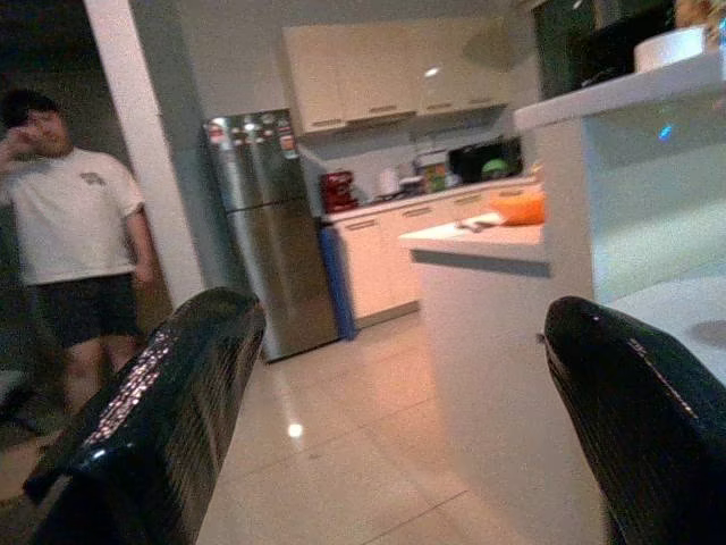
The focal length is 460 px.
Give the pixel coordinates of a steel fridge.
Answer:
(267, 227)

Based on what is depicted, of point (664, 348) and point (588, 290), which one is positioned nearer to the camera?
point (664, 348)

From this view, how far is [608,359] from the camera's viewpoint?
79 millimetres

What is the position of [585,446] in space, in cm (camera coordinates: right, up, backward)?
(4.3, -3.4, -9.0)

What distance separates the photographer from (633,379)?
7.3 centimetres

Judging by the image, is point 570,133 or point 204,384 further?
point 570,133

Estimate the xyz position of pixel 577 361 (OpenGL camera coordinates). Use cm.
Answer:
(4.0, -1.7, -8.8)

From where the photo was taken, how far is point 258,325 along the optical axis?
100 mm

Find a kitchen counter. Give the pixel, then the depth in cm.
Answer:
(488,239), 102.0 cm

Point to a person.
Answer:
(79, 251)

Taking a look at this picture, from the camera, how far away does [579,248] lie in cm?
79.0

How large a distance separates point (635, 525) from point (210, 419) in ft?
0.226

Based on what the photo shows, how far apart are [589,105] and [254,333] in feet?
2.526

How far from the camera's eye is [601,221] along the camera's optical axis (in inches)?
29.97

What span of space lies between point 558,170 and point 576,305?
2.569 ft

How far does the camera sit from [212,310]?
0.082 m

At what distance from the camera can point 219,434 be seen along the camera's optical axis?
7.5 cm

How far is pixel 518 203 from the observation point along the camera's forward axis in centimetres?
109.1
